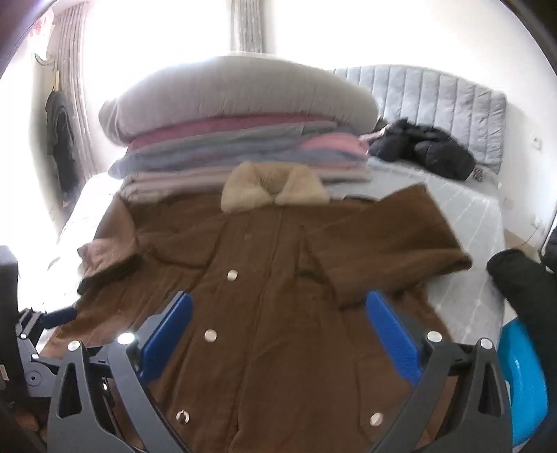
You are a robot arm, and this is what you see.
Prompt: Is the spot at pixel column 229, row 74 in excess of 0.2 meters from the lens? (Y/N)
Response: Y

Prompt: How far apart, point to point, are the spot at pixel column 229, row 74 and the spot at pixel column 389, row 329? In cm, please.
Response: distance from the spot at pixel column 229, row 74 to the spot at pixel column 389, row 329 is roughly 63 centimeters

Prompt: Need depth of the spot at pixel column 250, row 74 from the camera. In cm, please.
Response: The distance between the lens and the spot at pixel column 250, row 74 is 46 centimeters.

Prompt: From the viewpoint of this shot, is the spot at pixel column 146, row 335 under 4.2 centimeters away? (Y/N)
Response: N

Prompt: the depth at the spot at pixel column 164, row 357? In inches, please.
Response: Measured from the camera, the spot at pixel column 164, row 357 is 3 inches away.

